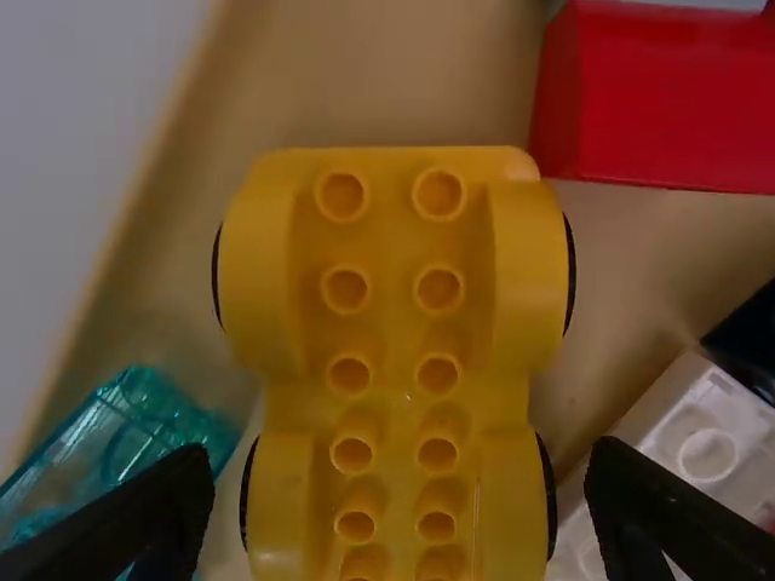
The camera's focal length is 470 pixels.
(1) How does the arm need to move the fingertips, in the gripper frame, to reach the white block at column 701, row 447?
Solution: 0.064 meters right; 0.000 meters up; 0.004 meters forward
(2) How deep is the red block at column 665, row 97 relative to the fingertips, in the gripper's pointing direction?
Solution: About 0.009 meters
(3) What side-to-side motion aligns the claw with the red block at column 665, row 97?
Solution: 0.041 meters right
